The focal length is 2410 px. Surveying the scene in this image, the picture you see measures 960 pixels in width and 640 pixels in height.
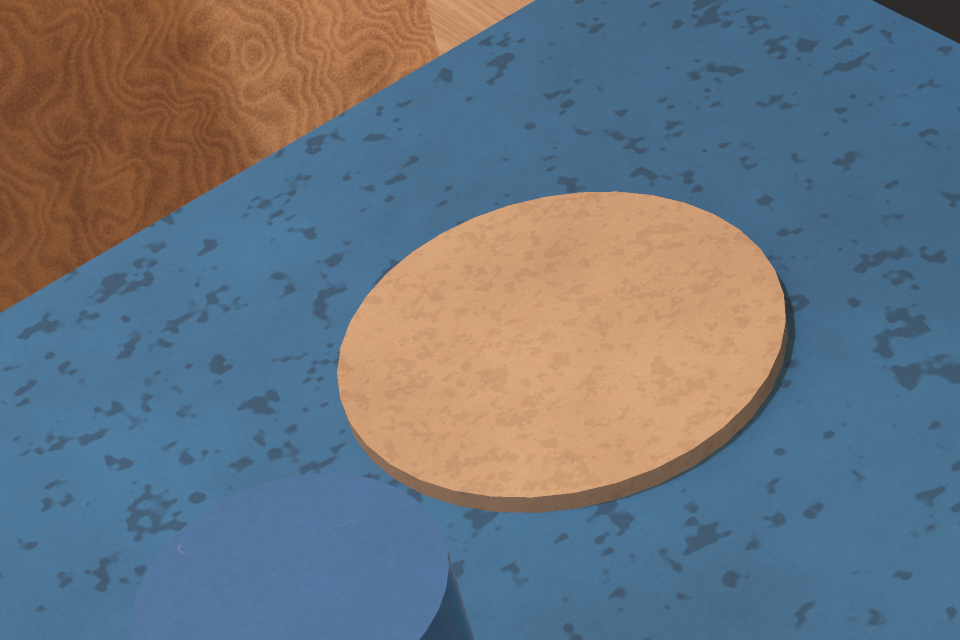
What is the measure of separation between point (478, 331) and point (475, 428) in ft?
0.09

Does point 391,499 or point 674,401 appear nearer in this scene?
point 391,499

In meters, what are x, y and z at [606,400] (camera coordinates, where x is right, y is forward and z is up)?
(0.023, 0.447, -0.015)

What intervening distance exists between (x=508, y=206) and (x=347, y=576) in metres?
0.28

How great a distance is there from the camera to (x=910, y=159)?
0.49 m

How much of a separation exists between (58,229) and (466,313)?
29.3cm

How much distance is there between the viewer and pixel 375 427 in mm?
454

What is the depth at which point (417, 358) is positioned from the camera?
466 mm

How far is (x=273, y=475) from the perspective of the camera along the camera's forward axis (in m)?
0.46

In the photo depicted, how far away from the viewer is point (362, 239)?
50.5 cm

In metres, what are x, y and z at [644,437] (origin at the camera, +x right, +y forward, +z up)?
(0.030, 0.437, -0.021)

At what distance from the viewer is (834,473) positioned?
427 millimetres

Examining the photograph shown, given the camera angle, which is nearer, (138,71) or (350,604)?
(350,604)

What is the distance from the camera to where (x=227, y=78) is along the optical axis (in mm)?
749

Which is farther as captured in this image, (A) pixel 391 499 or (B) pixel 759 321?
(B) pixel 759 321

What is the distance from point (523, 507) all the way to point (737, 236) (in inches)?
3.08

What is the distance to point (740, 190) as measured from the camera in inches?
19.39
